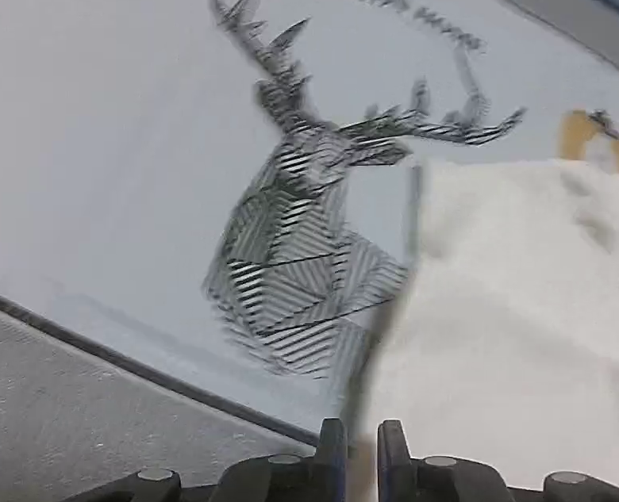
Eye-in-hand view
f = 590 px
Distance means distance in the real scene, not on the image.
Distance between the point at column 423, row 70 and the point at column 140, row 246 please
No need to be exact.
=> Looks like 181 mm.
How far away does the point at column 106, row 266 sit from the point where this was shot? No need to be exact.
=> Around 216 mm.
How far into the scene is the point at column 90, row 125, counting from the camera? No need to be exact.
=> The depth is 242 mm.
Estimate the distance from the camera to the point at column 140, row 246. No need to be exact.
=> About 222 mm.
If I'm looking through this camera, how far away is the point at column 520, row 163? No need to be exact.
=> About 281 mm from the camera.
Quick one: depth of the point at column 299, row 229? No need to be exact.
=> The camera is 244 mm from the point at column 299, row 229.
